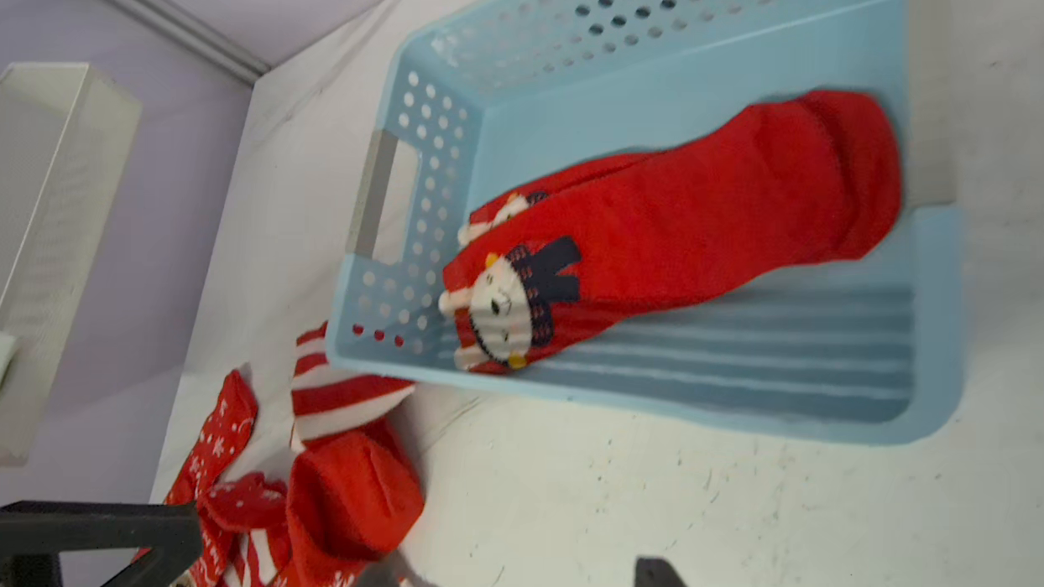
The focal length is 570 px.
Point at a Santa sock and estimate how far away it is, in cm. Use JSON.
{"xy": [780, 192], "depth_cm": 27.0}
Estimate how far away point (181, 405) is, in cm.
63.7
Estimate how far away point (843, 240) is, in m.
0.26
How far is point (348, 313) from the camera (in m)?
0.34
